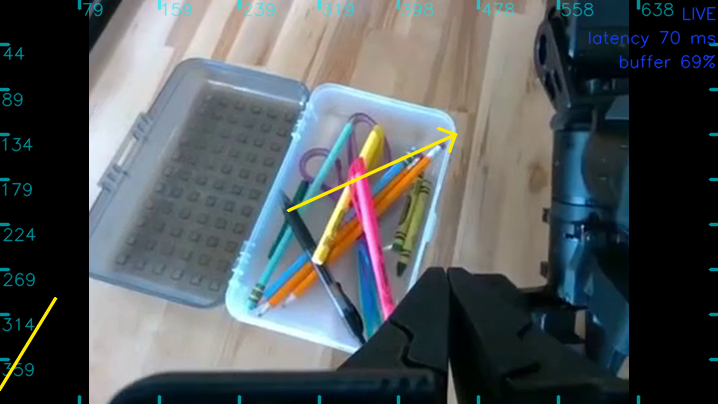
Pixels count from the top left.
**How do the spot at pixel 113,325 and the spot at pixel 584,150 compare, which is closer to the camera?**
The spot at pixel 584,150.

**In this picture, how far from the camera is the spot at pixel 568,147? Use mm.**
239 millimetres.

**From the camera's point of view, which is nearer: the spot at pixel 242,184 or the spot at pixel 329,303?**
The spot at pixel 329,303.

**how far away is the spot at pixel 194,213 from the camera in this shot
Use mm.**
402 millimetres.

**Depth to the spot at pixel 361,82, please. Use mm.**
447 millimetres.

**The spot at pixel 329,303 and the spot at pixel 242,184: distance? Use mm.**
140 millimetres.

